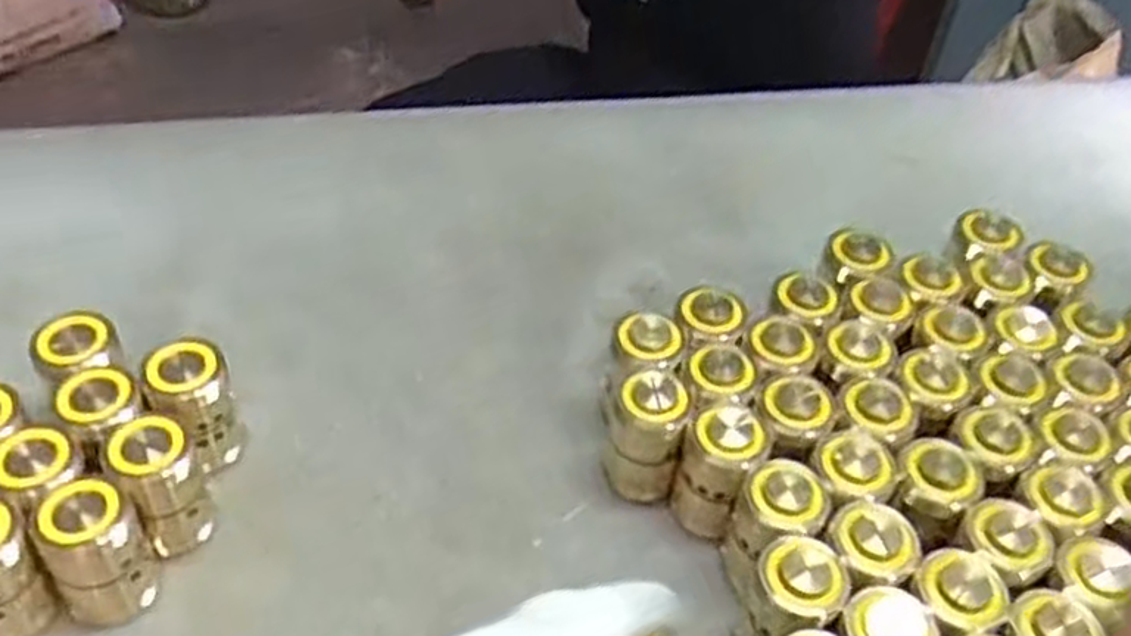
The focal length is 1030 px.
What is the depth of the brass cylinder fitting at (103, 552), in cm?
44.0
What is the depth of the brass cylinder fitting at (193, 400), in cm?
50.1
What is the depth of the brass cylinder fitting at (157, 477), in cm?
46.7
